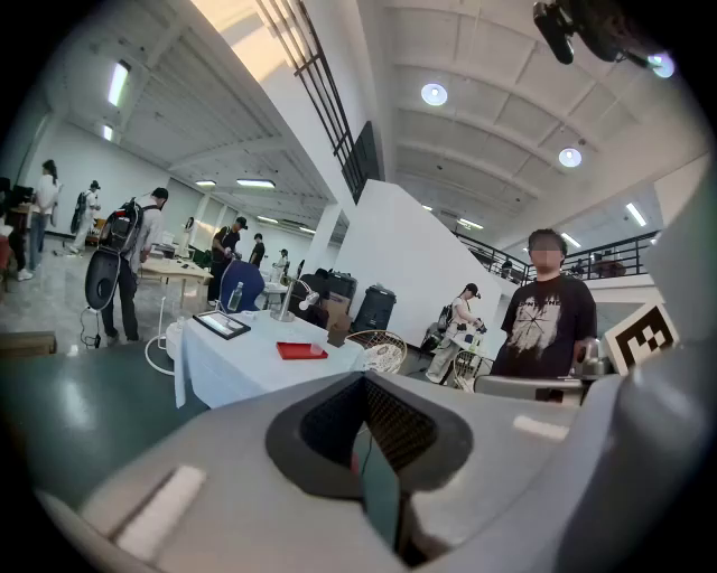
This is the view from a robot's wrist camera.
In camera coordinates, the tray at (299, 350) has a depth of 65 centimetres.
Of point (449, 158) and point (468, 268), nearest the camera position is point (468, 268).
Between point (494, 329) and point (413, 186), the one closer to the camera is point (494, 329).
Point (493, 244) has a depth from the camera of 590 centimetres.
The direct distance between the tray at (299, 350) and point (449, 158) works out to 609 centimetres.
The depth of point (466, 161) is 381 centimetres.
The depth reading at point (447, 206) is 609 centimetres.
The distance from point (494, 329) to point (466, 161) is 505 centimetres.
